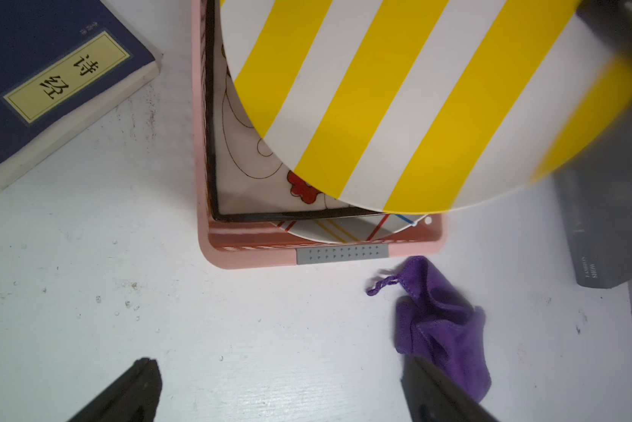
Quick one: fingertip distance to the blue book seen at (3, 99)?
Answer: roughly 27.0 centimetres
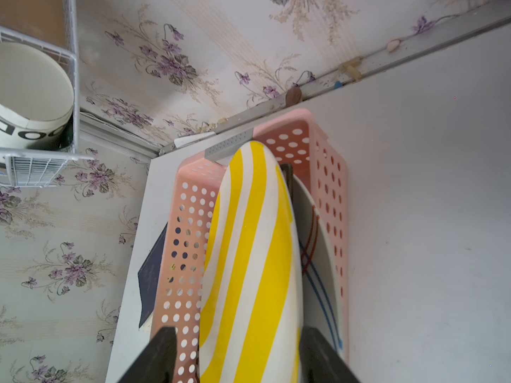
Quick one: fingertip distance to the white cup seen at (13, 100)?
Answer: roughly 23.1 centimetres
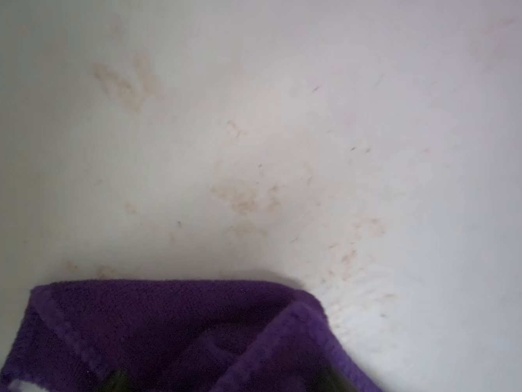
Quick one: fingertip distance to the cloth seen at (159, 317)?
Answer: roughly 3.2 centimetres
